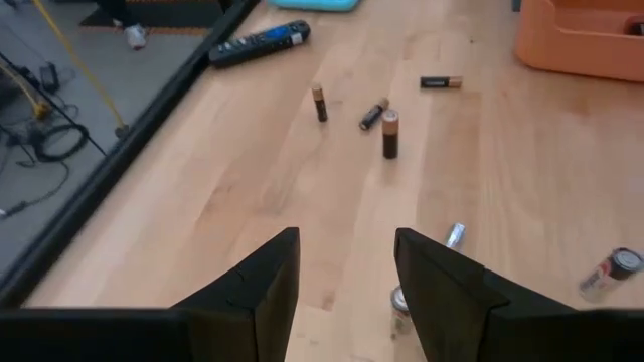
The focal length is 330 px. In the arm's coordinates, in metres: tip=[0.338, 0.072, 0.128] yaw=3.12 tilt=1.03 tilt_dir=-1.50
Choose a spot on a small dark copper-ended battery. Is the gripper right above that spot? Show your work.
Small dark copper-ended battery: pixel (389, 116)
Spot straight below the gripper: (371, 336)
Offset right in the image ≈ 0.030 m
Offset up in the image ≈ 0.155 m
Image right, in the arm's axes = (cos(yaw), sin(yaw)) = (cos(3.12), sin(3.12)) = (-1.000, 0.022)
Image up, in the arm's axes = (-sin(yaw), cos(yaw)) = (-0.022, -1.000)
Move = offset right · image right + offset up · image up = 0.030 · (-1.000, 0.022) + 0.155 · (-0.022, -1.000) = (-0.033, -0.154) m
Goal = tip + move = (0.338, 0.072) + (-0.033, -0.154) = (0.305, -0.082) m
Distance to move = √((-0.033)² + (-0.154)²) = 0.157 m
Lined up (within 0.02 m)? 0.157 ≥ 0.02, so no
